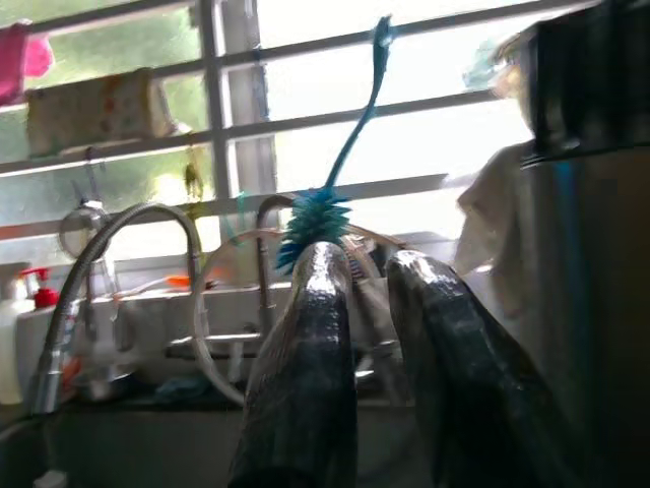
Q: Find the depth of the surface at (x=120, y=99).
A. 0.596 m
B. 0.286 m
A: A.
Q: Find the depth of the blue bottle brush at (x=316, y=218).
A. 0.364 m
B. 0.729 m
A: A.
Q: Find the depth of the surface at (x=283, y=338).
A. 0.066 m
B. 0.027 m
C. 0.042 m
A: A.
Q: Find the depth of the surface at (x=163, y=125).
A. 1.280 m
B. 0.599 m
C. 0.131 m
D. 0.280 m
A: B.
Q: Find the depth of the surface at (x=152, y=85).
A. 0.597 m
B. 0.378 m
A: A.
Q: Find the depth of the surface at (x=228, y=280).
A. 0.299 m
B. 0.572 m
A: B.
